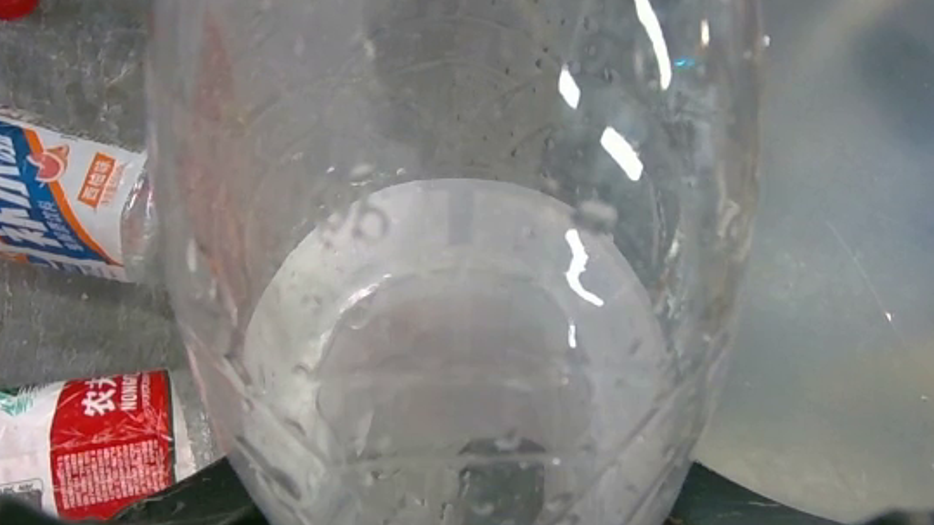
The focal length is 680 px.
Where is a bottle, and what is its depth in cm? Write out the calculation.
Position in the image: (21, 191)
Edge pixels: (15, 261), (42, 123)
Span in pixels = √((42 - 15)² + (261 - 123)²) = 141 px
True span ≈ 6.3 cm
Depth = focal length × true span / span in pixels = 680 × 6.3 / 141 = 30.4 cm
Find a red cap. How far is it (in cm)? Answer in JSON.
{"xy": [6, 4], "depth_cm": 36.0}
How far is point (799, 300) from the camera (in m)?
0.49
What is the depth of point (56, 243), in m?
0.29
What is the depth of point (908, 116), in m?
0.58
